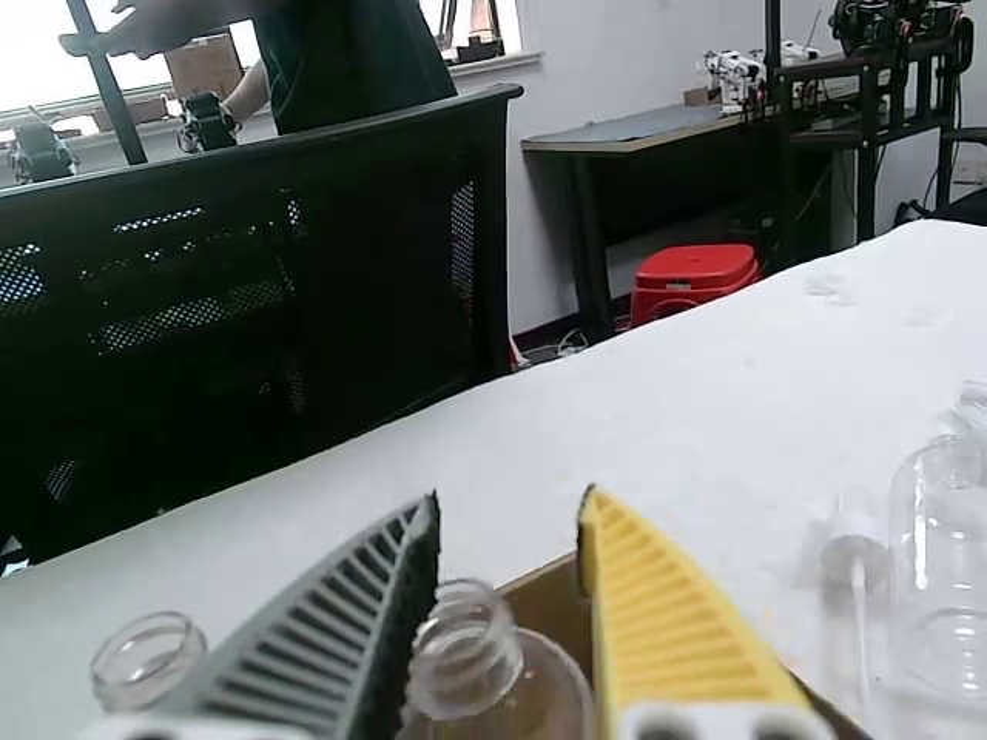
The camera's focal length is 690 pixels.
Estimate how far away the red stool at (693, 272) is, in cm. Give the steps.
True size ≈ 31.7 cm
Edges: (633, 293), (754, 253)
Apparent size = sqrt((754 - 633)^2 + (293 - 253)^2) = 127 px
Depth = focal length * true size / apparent size = 690 * 31.7 / 127 = 172.2 cm
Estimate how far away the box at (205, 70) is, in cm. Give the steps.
True size ≈ 18.4 cm
Edges: (173, 80), (239, 60)
Apparent size = sqrt((239 - 173)^2 + (80 - 60)^2) = 69 px
Depth = focal length * true size / apparent size = 690 * 18.4 / 69 = 184.0 cm
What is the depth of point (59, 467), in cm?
50.9
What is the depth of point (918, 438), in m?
0.340
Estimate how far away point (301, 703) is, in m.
0.081
